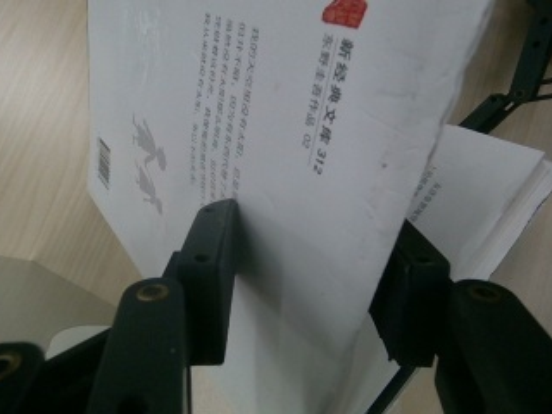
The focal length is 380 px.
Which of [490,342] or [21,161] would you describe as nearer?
[490,342]

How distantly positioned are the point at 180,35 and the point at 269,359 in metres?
0.116

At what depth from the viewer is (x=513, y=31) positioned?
256 mm

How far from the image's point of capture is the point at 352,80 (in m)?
0.076

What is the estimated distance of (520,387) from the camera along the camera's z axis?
0.171 feet

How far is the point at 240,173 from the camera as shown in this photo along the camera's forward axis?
4.45 inches

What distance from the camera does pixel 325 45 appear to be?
0.080 metres

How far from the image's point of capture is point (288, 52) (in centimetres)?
8.7

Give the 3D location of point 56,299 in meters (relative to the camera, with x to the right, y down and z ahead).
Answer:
(-0.131, 0.055, 0.216)

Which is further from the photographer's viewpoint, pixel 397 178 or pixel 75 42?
pixel 75 42

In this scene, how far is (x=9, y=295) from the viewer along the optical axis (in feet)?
0.622

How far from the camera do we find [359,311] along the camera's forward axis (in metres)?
0.084

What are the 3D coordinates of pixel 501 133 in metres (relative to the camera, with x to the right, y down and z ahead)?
(0.141, -0.046, 0.240)

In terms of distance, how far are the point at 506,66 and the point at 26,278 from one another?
338mm

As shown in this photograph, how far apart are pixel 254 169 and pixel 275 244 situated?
0.070 ft

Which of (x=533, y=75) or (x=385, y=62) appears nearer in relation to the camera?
(x=385, y=62)

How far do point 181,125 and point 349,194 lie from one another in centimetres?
9.2
